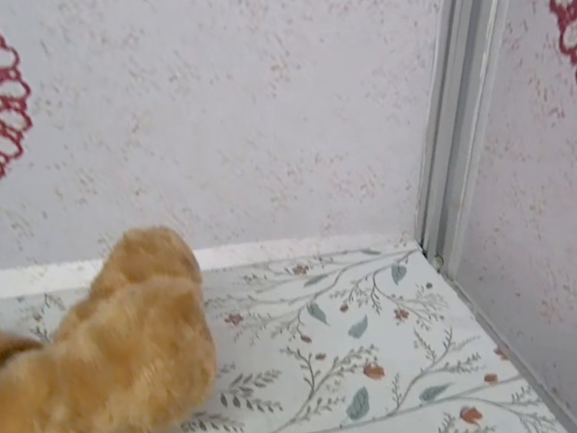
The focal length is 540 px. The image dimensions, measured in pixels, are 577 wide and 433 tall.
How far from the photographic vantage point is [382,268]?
520mm

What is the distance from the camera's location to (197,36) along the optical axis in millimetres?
487

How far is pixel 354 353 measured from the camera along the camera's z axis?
16.17 inches

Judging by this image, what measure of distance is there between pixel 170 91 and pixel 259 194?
0.127m

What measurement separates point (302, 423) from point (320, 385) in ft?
0.120

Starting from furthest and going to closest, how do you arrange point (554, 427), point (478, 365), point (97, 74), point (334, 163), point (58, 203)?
point (334, 163), point (58, 203), point (97, 74), point (478, 365), point (554, 427)

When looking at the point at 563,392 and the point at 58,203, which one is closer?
the point at 563,392

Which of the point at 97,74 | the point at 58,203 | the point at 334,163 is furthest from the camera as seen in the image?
the point at 334,163

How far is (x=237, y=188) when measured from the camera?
0.548m

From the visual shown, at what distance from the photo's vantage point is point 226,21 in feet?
1.600

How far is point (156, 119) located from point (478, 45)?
299 millimetres

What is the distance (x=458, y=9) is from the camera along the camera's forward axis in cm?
50.8

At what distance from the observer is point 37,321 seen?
467 mm

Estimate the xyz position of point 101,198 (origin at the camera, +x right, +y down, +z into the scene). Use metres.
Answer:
(-0.178, -0.014, 0.520)

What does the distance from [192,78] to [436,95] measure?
239mm

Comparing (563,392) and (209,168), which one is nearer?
(563,392)

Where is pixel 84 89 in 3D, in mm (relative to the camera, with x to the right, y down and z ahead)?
(-176, -99, 482)

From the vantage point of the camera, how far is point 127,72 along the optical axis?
48.5 cm

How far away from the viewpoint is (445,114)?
0.546 meters

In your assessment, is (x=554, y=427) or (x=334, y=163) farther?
(x=334, y=163)

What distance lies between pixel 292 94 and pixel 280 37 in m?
0.048

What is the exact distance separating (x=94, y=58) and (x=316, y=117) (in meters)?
0.205

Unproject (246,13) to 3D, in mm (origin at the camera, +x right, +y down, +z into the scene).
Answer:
(-36, -161, 489)
